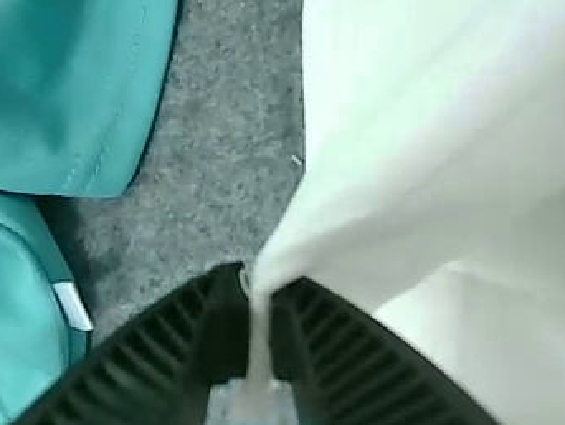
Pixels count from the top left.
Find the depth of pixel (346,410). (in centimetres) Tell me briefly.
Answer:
Around 9.7 centimeters.
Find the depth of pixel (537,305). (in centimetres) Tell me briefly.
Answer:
Around 16.1 centimeters.
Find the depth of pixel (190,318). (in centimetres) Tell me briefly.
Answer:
Around 11.5 centimeters.
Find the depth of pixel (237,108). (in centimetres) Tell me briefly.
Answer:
Around 19.6 centimeters.
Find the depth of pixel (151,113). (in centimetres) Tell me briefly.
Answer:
Around 20.2 centimeters.
